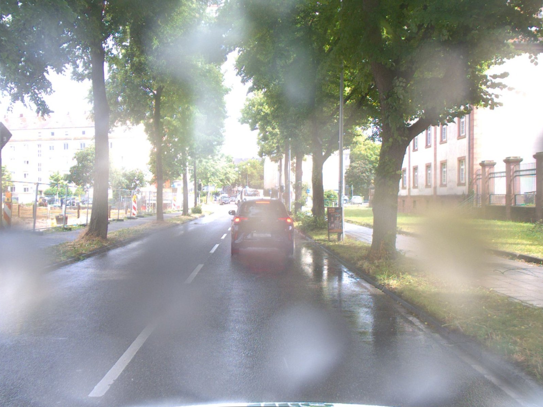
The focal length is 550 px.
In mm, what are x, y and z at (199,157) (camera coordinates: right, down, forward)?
(-5788, -3510, 43893)

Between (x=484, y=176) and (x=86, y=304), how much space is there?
108 ft

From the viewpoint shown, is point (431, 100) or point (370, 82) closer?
point (431, 100)

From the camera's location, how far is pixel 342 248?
57.0 ft

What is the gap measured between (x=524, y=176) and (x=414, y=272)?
23.9 meters

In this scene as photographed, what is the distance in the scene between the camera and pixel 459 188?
41.0m

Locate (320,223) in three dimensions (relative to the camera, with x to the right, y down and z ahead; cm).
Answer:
(224, 85, 2500)

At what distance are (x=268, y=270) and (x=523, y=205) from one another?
25829 millimetres

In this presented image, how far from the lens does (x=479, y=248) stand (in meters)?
15.9

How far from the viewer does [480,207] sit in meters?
37.2

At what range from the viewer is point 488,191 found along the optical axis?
3626 cm

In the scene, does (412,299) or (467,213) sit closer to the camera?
(412,299)

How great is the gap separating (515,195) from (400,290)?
87.8 ft

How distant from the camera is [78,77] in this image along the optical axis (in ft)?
75.2

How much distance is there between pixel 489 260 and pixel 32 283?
10527mm

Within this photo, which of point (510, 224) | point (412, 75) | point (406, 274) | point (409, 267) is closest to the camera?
point (406, 274)

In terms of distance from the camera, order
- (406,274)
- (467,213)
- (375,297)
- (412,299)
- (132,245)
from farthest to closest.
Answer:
(467,213) > (132,245) > (406,274) > (375,297) > (412,299)

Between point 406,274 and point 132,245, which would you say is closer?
point 406,274

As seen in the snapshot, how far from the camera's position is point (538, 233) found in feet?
71.4

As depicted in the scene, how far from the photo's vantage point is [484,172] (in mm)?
36455

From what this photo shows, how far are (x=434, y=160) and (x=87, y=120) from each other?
28869mm

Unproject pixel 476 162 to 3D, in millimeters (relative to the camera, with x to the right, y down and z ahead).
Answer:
(14209, -2696, 38324)

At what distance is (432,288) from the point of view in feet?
30.0
